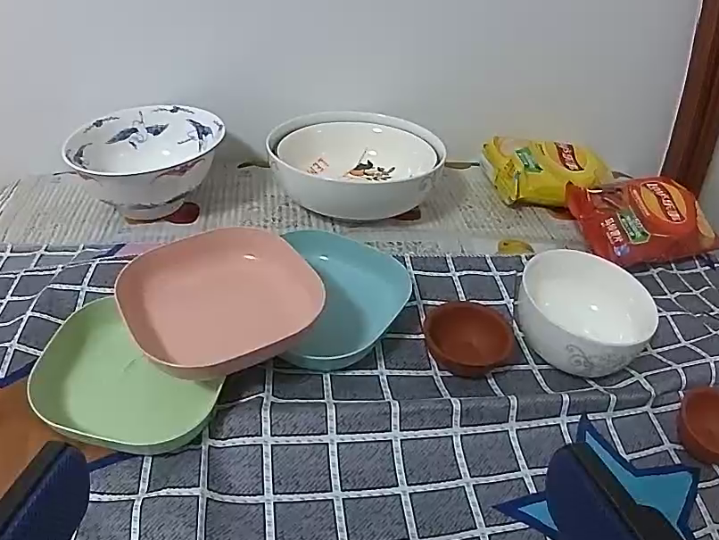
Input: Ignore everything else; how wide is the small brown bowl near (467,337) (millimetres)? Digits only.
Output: 71
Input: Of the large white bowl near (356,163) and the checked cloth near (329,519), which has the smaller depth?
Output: checked cloth
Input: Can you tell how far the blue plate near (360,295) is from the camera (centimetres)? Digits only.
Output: 47
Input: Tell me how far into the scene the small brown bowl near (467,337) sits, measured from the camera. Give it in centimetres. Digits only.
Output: 43
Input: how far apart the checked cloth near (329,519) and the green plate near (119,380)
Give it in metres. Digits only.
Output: 0.19
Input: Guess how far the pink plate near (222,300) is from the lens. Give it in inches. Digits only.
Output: 16
